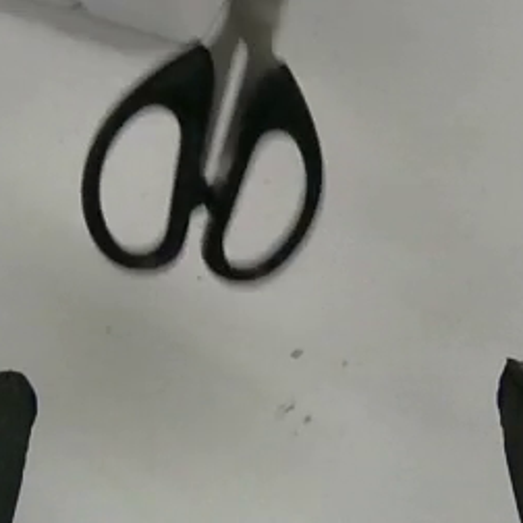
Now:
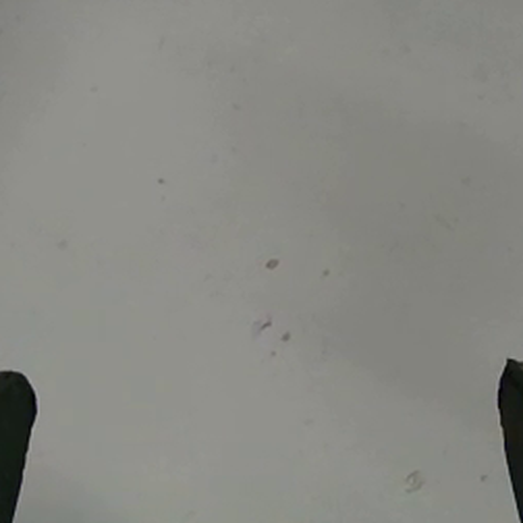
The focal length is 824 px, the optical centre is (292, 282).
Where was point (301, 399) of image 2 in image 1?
[321, 475]
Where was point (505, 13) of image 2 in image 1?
[505, 142]
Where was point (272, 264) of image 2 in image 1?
[297, 354]
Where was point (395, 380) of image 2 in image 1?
[405, 460]
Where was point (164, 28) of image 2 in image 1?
hidden
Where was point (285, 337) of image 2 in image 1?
[307, 419]
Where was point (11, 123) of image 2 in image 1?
[65, 221]
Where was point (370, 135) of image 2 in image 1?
[386, 243]
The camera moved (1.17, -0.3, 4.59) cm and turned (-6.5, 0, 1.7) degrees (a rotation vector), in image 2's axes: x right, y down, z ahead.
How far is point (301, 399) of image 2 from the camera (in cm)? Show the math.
Match in image 1: (321, 475)
Lens distortion: small
Corrected for the turn = (321, 475) rotated by (6.5, 0, -1.7) degrees = (325, 378)
Disparity in x = 325 - 301 = 24 px
Pixels from centre = 325 - 292 = 33 px
Depth = (focal length · move right - pixels from centre · move ahead) / disparity = (824 · 1.17 - 33 · 4.59) / 24 = (964.08 - 151.47) / 24 = 812.61 / 24 = 33.9 cm
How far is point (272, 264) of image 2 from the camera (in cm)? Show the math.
Match in image 1: (297, 354)
Lens distortion: small
Corrected for the turn = (297, 354) rotated by (6.5, 0, -1.7) degrees = (298, 260)
Disparity in x = 298 - 272 = 26 px
Pixels from centre = 298 - 292 = 6 px
Depth = (focal length · move right - pixels from centre · move ahead) / disparity = (824 · 1.17 - 6 · 4.59) / 26 = (964.08 - 27.54) / 26 = 936.54 / 26 = 36.0 cm
